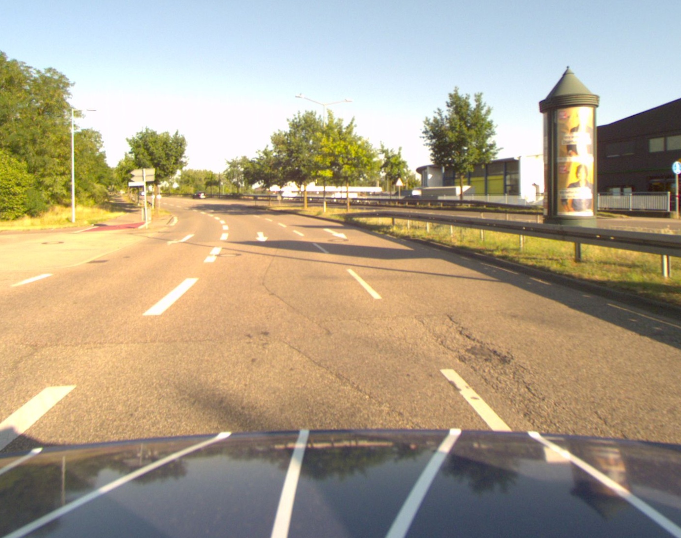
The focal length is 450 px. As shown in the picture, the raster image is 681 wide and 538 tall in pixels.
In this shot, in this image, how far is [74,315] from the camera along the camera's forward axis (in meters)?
6.76

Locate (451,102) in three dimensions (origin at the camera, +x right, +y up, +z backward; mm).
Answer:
(8985, 13716, -35907)

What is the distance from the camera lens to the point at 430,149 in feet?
125

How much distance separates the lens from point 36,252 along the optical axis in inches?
570

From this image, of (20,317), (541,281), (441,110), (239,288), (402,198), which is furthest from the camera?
(402,198)

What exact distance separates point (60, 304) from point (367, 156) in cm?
2709

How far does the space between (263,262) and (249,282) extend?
112 inches

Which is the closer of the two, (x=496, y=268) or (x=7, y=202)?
(x=496, y=268)

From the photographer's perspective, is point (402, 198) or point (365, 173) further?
point (402, 198)

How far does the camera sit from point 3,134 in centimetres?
3294

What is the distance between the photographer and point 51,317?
6.65 metres

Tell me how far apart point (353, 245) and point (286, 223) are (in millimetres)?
12490

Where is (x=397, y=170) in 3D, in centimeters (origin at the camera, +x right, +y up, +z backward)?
(590, 1047, -4695)

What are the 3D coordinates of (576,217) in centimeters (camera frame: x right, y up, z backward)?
(731, 168, -1449)

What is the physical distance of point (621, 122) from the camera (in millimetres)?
35815

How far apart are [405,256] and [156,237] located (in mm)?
12575

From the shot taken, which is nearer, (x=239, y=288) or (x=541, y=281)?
(x=541, y=281)

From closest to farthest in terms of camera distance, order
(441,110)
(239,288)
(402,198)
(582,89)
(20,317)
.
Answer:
1. (20,317)
2. (239,288)
3. (582,89)
4. (441,110)
5. (402,198)

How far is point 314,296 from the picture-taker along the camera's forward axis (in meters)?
8.01

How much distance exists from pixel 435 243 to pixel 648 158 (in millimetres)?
29290

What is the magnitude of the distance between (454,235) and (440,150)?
24073 mm

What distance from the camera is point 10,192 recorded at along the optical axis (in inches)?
1130

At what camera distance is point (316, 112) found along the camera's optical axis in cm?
4339
